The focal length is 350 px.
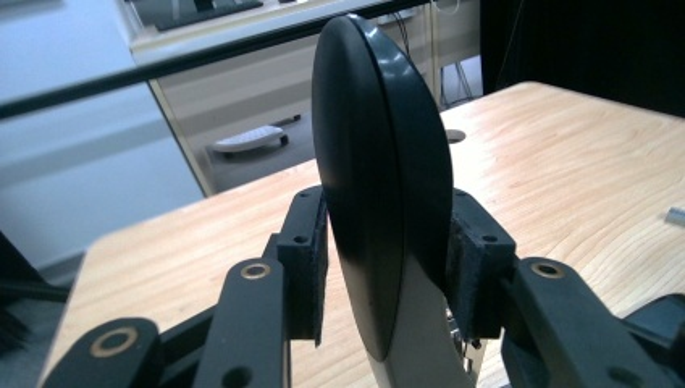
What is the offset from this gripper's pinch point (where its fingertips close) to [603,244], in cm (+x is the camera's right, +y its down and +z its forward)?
(23.6, 4.1, 21.4)

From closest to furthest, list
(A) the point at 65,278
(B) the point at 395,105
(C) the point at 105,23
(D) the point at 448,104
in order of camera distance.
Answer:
1. (B) the point at 395,105
2. (C) the point at 105,23
3. (A) the point at 65,278
4. (D) the point at 448,104

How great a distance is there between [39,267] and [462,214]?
1797 millimetres

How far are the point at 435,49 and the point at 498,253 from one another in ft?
5.617

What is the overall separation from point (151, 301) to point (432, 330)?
1.251ft

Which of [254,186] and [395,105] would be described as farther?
[254,186]

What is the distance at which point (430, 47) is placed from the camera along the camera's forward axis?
1.581m

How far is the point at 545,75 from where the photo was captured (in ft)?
4.633

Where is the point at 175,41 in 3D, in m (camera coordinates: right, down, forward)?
(-0.550, -0.499, 1.140)

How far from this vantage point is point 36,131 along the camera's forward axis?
1158 mm

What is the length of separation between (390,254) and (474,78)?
189.4 centimetres

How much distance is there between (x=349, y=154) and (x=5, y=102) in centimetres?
117.6

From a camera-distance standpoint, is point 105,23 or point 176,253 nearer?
point 176,253

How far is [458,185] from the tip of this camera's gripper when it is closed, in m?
0.360

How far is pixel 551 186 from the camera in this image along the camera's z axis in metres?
0.409

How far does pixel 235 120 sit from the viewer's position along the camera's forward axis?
1.472 meters

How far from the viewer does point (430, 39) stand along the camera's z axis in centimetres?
156.6

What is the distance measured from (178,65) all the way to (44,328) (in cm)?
106.5

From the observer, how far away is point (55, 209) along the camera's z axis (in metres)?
1.292

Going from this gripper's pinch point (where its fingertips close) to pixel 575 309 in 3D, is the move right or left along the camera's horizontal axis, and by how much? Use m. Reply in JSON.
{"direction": "right", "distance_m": 0.029}

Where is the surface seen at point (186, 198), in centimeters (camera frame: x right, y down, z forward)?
(-65.5, 1.8, 146.2)

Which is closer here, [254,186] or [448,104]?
[254,186]

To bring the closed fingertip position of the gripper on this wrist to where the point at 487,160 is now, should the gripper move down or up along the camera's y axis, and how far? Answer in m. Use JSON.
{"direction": "up", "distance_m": 0.052}

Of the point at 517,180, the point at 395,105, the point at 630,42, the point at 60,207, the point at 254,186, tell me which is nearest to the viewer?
the point at 395,105

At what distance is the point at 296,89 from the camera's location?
1.530 m

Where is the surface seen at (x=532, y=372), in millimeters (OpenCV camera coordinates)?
(33, 32, 62)

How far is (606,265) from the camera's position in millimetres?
309
